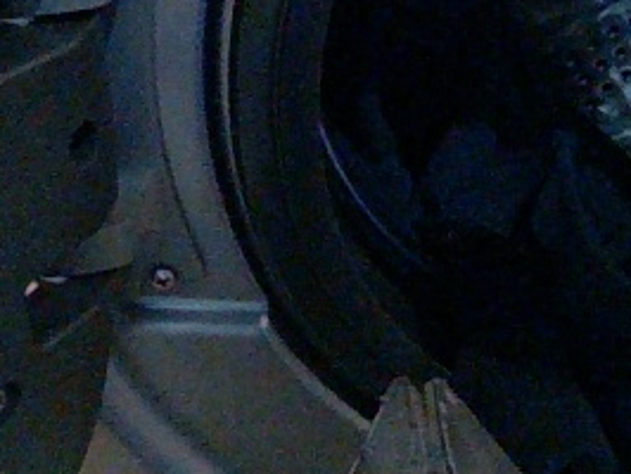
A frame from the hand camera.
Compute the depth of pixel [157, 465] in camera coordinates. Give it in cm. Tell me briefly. It's roughly 35.8 cm from the lens.
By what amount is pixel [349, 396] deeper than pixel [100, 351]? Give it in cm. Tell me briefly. Around 6.0 cm deeper.
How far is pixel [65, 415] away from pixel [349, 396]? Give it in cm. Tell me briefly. The distance is about 11.5 cm.
